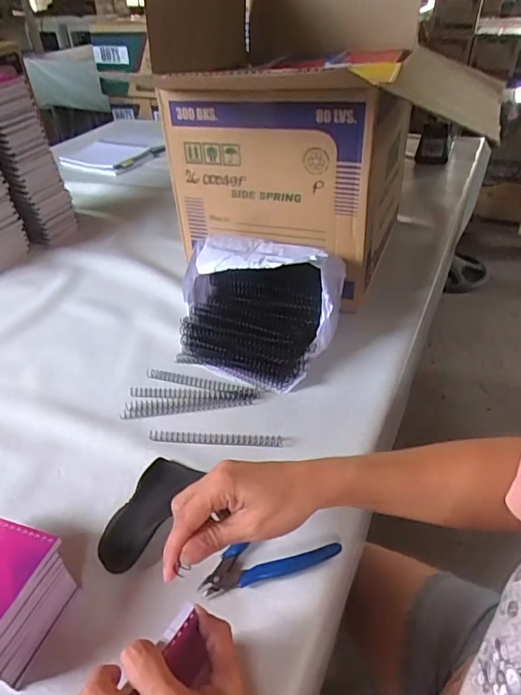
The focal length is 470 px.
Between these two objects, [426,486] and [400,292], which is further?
[400,292]

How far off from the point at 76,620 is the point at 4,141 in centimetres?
76.2

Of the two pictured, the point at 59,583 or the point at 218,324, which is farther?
the point at 218,324

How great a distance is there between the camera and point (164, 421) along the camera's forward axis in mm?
538

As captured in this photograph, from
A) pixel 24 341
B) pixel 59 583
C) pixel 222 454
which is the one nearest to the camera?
pixel 59 583

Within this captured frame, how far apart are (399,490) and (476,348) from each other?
5.197ft

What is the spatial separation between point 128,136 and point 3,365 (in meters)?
0.89

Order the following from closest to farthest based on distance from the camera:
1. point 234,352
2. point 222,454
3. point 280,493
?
point 280,493
point 222,454
point 234,352

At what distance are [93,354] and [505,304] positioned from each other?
5.836 feet

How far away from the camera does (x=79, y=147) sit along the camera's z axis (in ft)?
4.33

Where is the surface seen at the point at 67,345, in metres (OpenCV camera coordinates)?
(-0.278, -0.002, 0.673)

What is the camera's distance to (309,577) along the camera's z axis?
390 mm

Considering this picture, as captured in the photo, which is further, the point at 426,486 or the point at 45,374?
the point at 45,374

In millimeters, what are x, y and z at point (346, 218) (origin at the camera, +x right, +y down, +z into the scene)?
(109, -163, 605)

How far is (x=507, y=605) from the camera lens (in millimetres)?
261

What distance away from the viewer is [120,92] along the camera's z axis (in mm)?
2239

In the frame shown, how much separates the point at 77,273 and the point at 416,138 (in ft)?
2.79

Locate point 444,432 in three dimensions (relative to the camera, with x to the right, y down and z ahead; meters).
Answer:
(0.639, 0.298, 1.640)

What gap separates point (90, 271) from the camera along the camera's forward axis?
0.82 metres

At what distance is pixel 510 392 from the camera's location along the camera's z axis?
169.8 centimetres

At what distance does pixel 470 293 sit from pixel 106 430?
1846 millimetres

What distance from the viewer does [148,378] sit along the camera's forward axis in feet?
1.96

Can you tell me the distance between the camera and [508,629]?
0.26 meters
